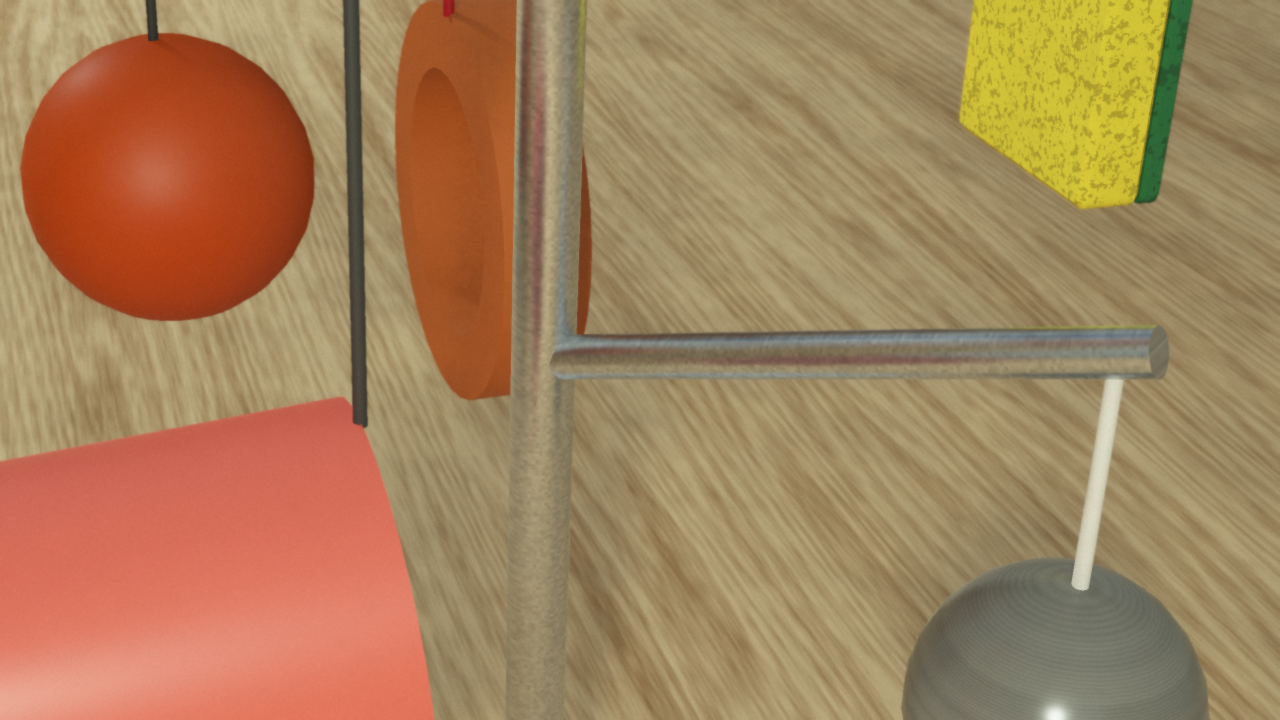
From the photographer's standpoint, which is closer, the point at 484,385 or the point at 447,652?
the point at 484,385

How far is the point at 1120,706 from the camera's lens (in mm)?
399

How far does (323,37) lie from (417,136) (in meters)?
0.874

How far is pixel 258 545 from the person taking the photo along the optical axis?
33.9 cm

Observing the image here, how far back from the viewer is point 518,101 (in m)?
0.446

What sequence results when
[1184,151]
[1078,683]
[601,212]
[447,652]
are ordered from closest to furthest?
[1078,683]
[447,652]
[601,212]
[1184,151]

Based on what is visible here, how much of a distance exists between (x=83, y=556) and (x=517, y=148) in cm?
15.9

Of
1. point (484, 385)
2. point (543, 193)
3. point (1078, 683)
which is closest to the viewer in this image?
point (1078, 683)

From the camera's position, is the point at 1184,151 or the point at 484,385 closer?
the point at 484,385

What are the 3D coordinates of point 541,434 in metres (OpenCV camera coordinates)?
(-0.024, 0.018, 0.479)

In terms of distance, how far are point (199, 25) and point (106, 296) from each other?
1.041 metres

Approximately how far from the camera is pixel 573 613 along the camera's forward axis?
751 mm

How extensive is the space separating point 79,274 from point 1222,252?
2.699 ft

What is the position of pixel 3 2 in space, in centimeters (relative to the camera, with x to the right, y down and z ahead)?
(-48.0, -27.0, 146.6)

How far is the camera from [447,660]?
719mm

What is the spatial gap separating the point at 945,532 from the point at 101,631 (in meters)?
0.539

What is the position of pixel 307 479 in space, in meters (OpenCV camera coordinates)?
(-0.060, 0.021, 0.348)

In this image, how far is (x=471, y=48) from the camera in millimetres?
509

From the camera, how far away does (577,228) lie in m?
0.460

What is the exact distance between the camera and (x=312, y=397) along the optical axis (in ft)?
2.968

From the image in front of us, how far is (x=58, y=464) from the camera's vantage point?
352mm

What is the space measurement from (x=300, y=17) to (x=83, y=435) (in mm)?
669

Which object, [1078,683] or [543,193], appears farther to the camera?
[543,193]
